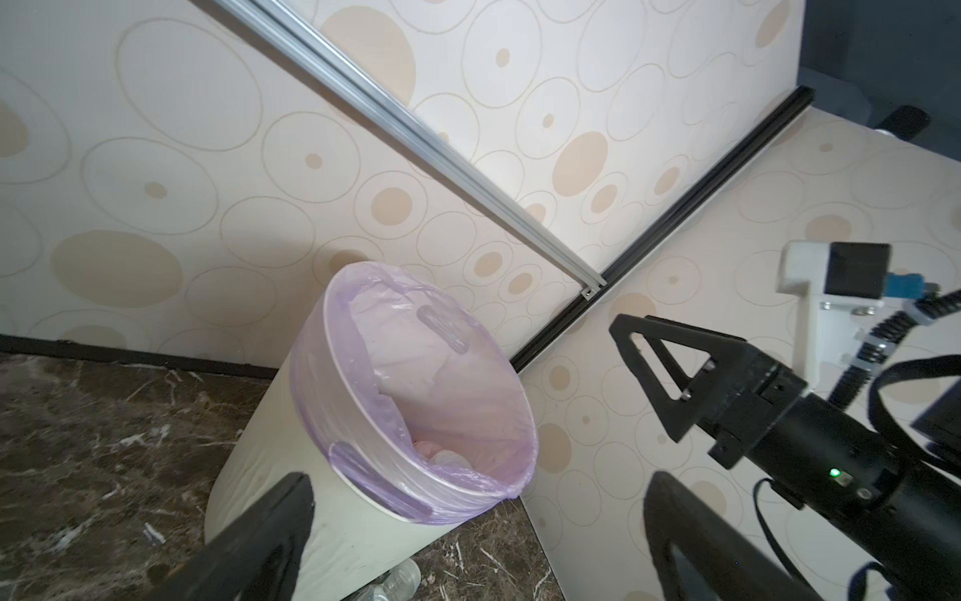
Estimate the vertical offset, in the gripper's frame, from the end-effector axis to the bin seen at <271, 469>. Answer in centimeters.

15.7 cm down

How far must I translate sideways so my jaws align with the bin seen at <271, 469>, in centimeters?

17.0 cm left

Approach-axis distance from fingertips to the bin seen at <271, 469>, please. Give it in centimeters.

13.3 cm

